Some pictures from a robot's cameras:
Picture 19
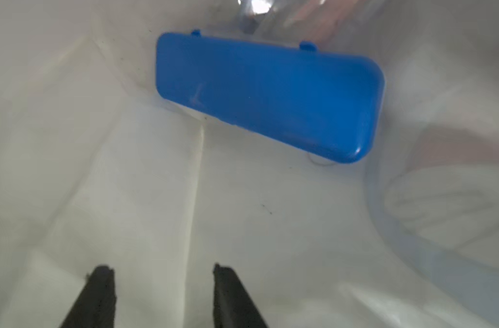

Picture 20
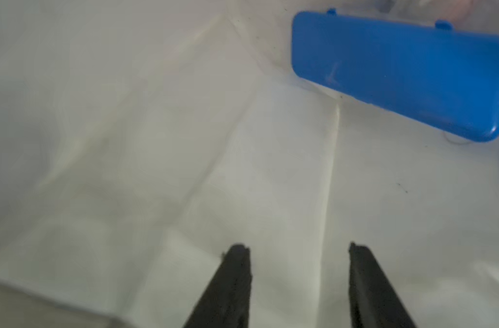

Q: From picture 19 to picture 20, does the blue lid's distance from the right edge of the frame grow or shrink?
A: shrink
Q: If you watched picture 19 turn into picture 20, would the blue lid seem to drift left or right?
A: right
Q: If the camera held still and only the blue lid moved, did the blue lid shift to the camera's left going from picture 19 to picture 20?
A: no
